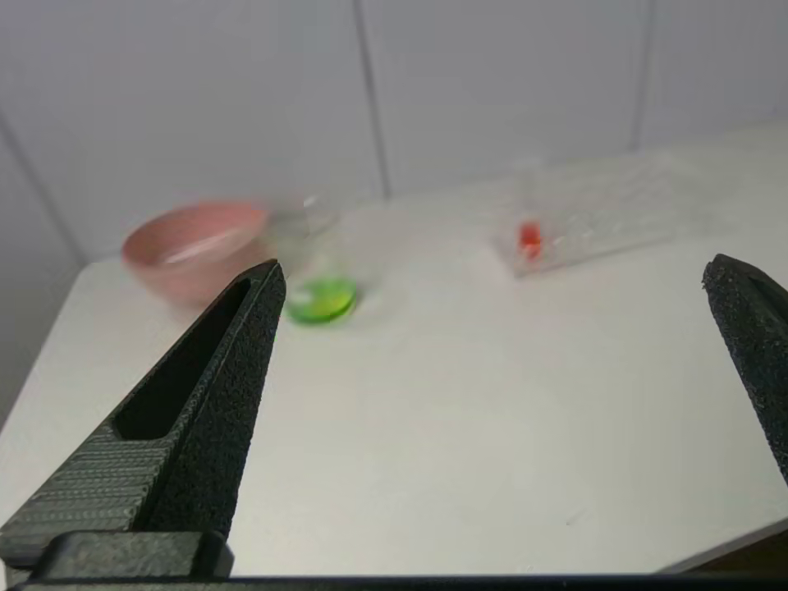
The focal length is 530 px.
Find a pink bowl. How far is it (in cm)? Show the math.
Position in the image: (196, 245)
Edge pixels: (146, 286), (254, 205)
Apparent size = √((254 - 146)² + (286 - 205)²) = 135 px
Real size ≈ 14.8 cm
Distance = focal length × real size / apparent size = 530 × 14.8 / 135 = 58.1 cm
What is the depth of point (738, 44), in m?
0.77
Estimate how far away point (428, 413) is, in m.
0.43
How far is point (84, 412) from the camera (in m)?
0.46
